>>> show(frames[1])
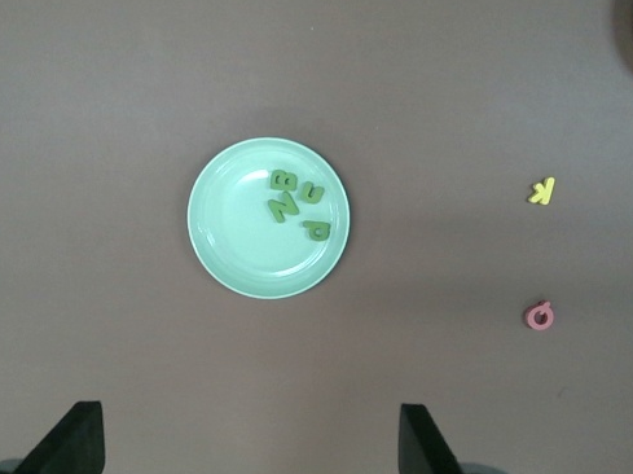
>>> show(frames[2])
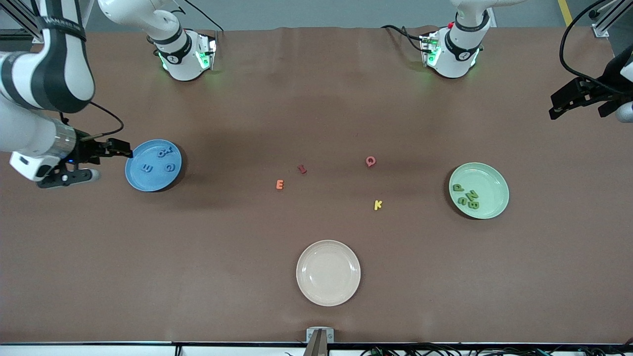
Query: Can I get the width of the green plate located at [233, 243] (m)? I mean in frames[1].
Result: The estimated width of the green plate located at [233, 243] is 0.201 meters.
